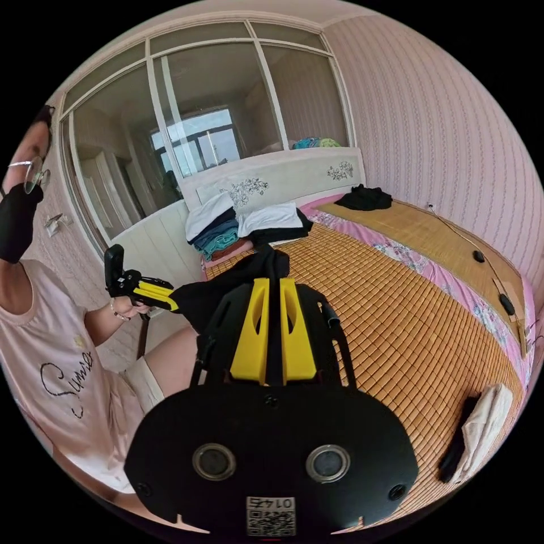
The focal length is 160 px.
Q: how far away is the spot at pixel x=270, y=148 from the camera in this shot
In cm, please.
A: Approximately 107.5 centimeters
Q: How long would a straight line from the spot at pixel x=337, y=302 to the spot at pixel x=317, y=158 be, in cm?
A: Approximately 124.1 centimeters
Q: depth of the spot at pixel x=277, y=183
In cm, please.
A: Approximately 109.6 centimeters
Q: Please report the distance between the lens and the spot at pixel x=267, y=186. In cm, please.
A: Approximately 107.9 centimeters
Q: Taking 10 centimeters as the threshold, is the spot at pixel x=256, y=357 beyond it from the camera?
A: No
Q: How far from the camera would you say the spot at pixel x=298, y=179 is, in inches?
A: Approximately 44.7 inches
